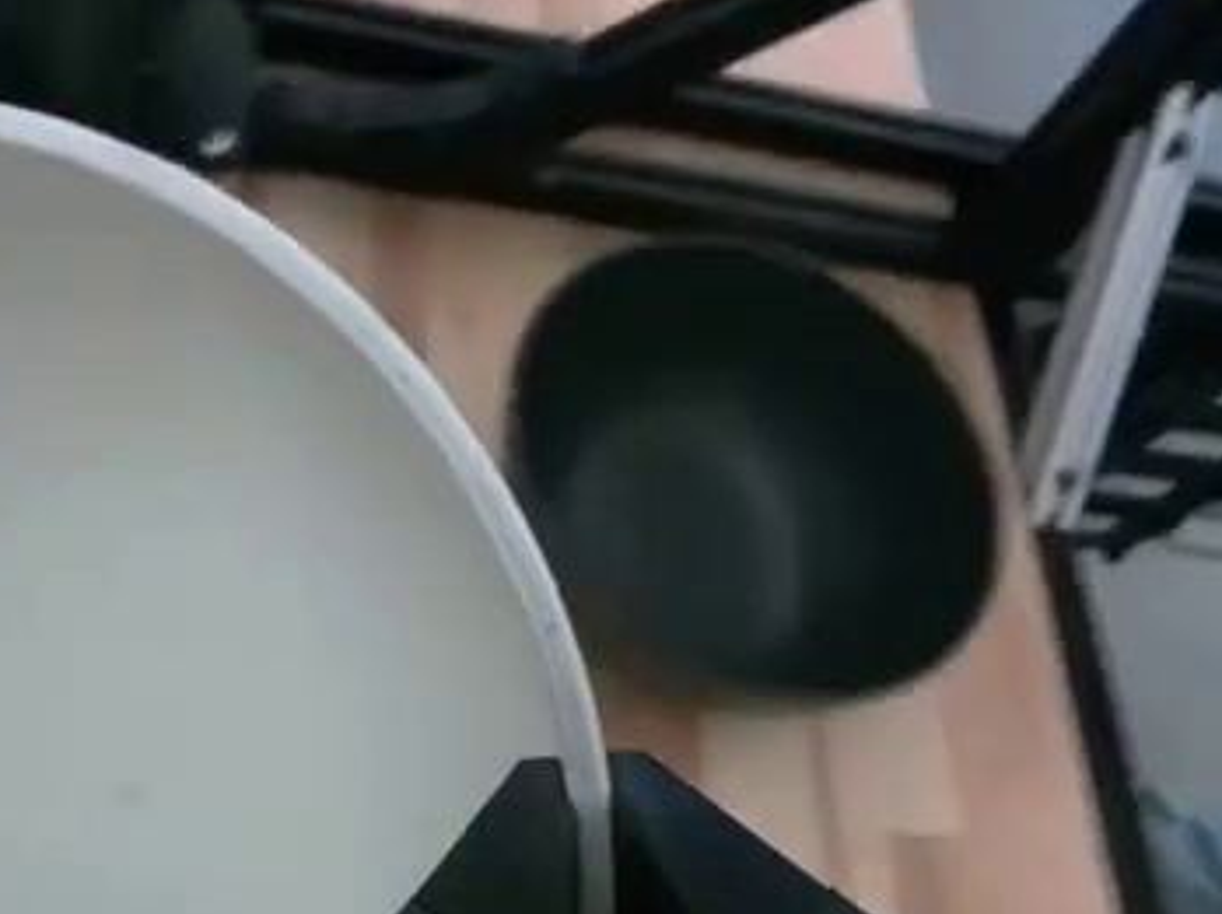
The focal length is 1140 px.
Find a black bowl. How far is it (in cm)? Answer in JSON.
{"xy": [751, 464], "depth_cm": 38.1}
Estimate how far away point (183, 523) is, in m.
0.129
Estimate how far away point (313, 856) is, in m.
0.132
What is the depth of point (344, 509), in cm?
12.0
